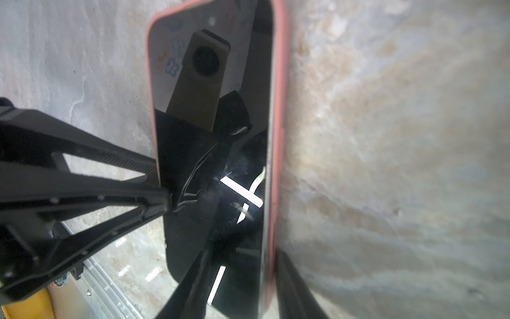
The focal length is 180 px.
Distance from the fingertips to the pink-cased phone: 10.4 centimetres.
